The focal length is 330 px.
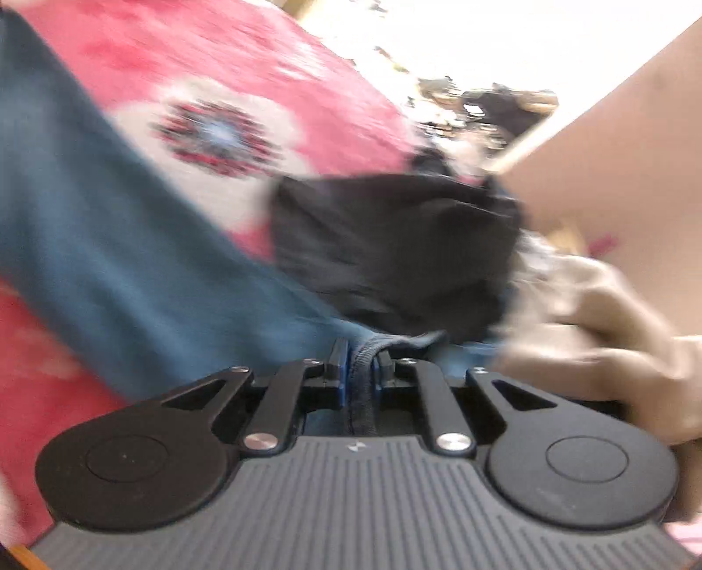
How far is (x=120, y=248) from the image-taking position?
0.173 metres

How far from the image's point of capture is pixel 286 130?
34.3 centimetres

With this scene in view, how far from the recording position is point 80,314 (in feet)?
0.456

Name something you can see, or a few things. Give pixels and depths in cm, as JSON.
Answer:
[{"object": "black garment", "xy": [386, 245], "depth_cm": 33.7}, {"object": "jeans", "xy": [131, 262], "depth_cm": 17.4}]

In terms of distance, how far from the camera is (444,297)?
0.327m

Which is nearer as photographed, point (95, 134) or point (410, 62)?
point (95, 134)

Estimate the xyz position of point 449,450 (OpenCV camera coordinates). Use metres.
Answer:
(0.018, 0.034, 0.056)

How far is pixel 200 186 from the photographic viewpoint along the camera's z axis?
0.773 ft

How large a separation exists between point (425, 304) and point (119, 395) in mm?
274

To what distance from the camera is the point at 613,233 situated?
50.17 inches

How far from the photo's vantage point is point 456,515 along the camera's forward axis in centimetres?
3.9

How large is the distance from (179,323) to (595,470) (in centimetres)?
20.8

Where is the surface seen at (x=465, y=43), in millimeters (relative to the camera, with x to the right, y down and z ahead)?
(821, -1776, 1953)

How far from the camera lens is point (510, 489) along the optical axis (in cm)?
4.2

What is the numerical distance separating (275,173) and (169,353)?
198 mm

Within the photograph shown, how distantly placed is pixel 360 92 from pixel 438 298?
0.410 m

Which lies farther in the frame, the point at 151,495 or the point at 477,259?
the point at 477,259

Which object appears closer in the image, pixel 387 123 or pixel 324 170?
pixel 324 170
